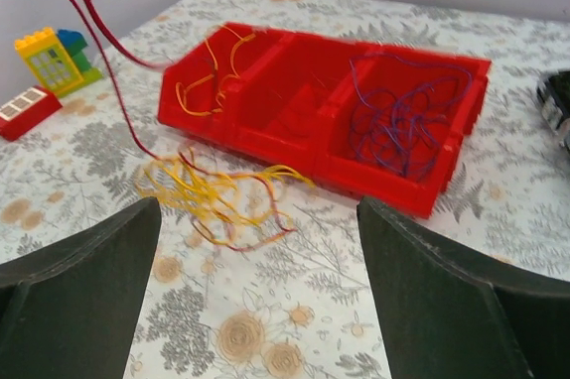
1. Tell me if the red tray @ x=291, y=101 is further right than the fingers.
yes
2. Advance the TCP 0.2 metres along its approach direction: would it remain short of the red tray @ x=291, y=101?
yes
